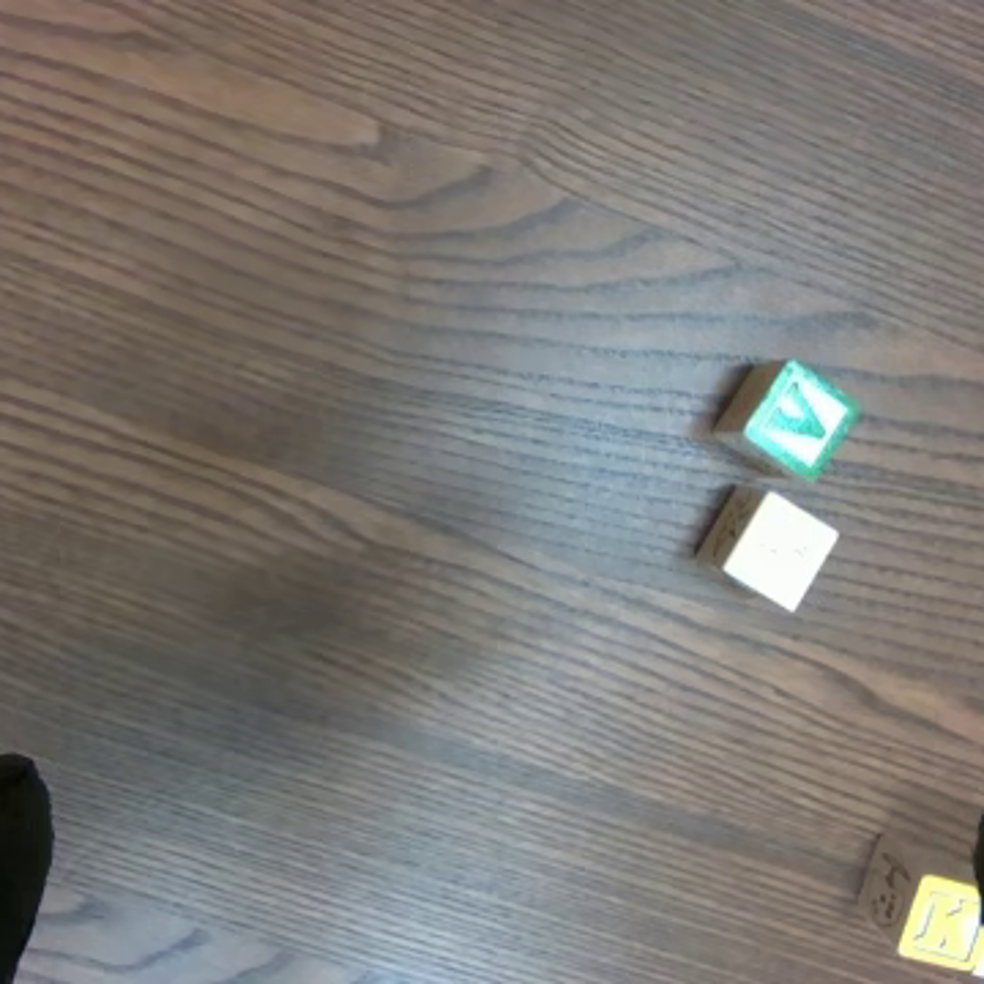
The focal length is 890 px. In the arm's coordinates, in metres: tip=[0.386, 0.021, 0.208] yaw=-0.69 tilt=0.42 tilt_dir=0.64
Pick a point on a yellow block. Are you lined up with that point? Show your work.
Yellow block: at (944, 941)
Where the gripper would land: (429, 562)
Offset right in the image ≈ 0.177 m
Offset up in the image ≈ -0.128 m
Image right, in the arm's axes = (cos(yaw), sin(yaw)) = (cos(-0.69), sin(-0.69)) = (0.771, -0.637)
Image up, in the arm's axes = (-sin(yaw), cos(yaw)) = (0.637, 0.771)
Move = offset right * image right + offset up * image up = 0.177 * (0.771, -0.637) + (-0.128) * (0.637, 0.771) = (0.055, -0.211) m
Target = tip + move = (0.386, 0.021) + (0.055, -0.211) = (0.441, -0.190) m
Length of the move = sqrt(0.055^2 + (-0.211)^2) = 0.218 m
Lined up (within 0.02 m)? 0.218 >= 0.02, so no
